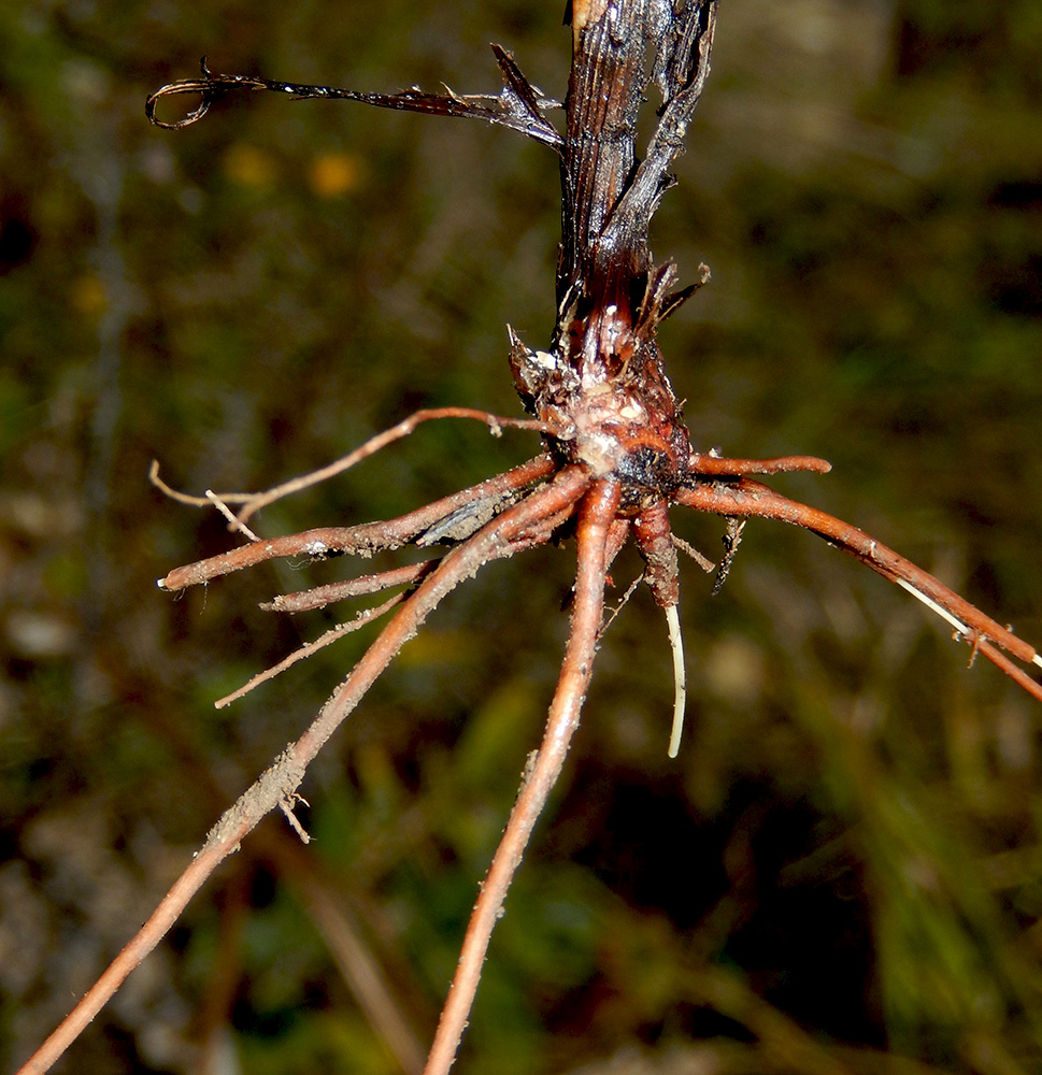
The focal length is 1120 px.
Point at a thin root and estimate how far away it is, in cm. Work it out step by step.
Position in the image: (676, 678)
Edge pixels: (675, 605), (675, 756)
Size in pixels = 756 − 605 = 151 px
Actual size ≈ 1.7 cm
Distance = focal length × actual size ÷ size in pixels = 1120 × 1.7 ÷ 151 = 12.6 cm
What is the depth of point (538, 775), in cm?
11.1
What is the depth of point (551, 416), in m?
0.12
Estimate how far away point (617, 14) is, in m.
0.10
